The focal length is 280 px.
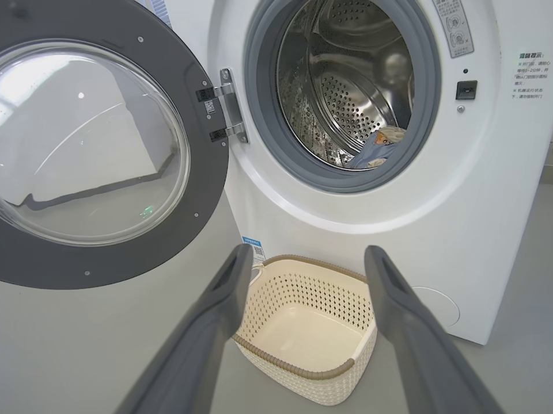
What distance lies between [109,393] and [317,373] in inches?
18.64

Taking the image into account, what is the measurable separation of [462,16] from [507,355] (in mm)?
558

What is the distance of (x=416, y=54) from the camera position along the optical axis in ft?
1.10

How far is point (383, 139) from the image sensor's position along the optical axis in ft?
1.86

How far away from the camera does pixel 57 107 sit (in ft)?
1.28

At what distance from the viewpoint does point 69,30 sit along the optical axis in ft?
1.25

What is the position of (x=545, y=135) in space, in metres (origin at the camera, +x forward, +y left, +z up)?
(0.283, -0.304, 0.081)

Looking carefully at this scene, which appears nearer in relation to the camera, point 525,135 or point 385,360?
point 525,135

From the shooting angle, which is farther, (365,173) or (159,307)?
(159,307)

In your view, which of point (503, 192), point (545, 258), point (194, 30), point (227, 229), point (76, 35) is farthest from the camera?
point (227, 229)

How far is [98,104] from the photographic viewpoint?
0.42m

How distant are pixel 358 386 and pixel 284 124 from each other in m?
0.53

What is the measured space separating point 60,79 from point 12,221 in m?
0.20

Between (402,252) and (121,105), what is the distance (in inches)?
20.23

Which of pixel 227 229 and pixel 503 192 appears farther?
pixel 227 229

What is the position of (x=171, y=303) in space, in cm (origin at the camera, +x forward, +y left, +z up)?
(77.5, 28.1, -26.0)

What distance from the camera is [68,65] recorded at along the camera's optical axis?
1.263 ft

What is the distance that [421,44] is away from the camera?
1.073 ft

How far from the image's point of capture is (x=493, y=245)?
1.237 ft

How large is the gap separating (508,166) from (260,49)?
41.1 cm

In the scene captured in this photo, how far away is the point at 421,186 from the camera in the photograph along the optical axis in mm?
418

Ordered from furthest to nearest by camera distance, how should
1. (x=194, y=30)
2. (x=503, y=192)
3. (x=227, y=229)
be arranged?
(x=227, y=229) → (x=194, y=30) → (x=503, y=192)

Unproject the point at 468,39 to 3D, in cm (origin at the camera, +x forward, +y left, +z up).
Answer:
(29.8, -22.0, 19.4)
